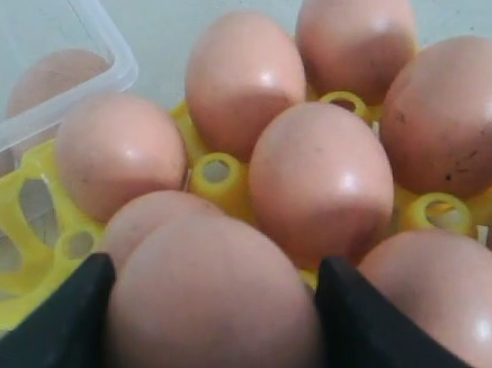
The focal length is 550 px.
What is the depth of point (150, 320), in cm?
8.8
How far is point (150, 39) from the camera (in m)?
0.296
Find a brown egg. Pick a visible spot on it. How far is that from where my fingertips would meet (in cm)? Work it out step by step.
Where the fingertips would meet: at (217, 294), depth ≈ 12.0 cm
Brown egg: at (246, 71), depth ≈ 17.7 cm
Forward = object depth - fingertip depth = 17.7 - 12.0 = 5.7 cm
Right of the fingertips ≈ 0.9 cm
Down from the fingertips ≈ -5.6 cm
Total distance = sqrt(forward^2 + right^2 + down^2) = sqrt(5.7^2 + 0.9^2 + (-5.6)^2) = 8.0 cm
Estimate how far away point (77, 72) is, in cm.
21.6
